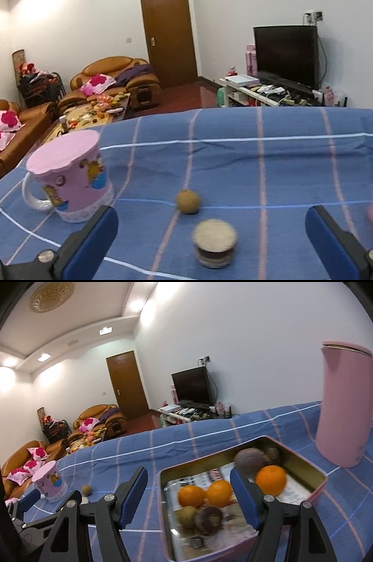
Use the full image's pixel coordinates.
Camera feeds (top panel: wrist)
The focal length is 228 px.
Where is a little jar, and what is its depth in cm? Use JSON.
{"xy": [214, 242], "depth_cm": 16.2}
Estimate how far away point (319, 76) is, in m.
1.377
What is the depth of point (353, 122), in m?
0.258
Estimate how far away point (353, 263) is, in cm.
5.9
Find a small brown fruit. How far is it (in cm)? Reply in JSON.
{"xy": [188, 202], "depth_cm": 22.7}
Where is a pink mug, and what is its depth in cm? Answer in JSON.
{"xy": [69, 179], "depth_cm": 20.2}
